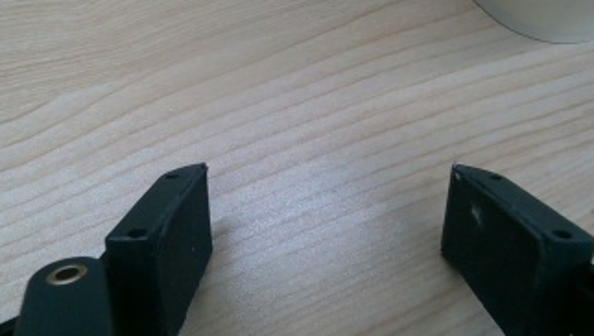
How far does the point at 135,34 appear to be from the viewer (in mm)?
147

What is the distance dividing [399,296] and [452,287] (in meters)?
0.014

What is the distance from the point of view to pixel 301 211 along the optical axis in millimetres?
112

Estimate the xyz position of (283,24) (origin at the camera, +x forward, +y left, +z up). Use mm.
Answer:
(150, 5, 54)

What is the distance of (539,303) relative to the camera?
66mm

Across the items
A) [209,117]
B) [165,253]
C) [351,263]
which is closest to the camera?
[165,253]

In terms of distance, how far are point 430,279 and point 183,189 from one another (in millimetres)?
66

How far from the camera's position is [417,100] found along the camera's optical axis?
133 millimetres

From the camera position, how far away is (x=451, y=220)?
90 mm

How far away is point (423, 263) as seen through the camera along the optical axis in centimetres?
10.5

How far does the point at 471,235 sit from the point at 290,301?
4.5cm

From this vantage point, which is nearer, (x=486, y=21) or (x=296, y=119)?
(x=296, y=119)

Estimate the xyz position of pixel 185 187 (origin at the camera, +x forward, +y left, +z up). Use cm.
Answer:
(7.9, 2.2, -0.4)

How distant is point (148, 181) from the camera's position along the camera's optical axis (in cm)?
11.6

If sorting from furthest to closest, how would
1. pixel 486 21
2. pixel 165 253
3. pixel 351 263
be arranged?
pixel 486 21 → pixel 351 263 → pixel 165 253

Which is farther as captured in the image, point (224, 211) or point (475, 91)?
point (475, 91)

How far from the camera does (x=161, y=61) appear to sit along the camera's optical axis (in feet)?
0.459

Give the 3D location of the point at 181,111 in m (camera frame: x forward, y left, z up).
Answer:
(0.129, 0.037, 0.018)

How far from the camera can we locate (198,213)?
8.3cm

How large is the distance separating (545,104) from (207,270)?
4.69 inches

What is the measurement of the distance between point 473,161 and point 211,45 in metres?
0.097

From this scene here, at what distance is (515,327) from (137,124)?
0.370ft

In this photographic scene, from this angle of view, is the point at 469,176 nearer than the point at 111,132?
Yes
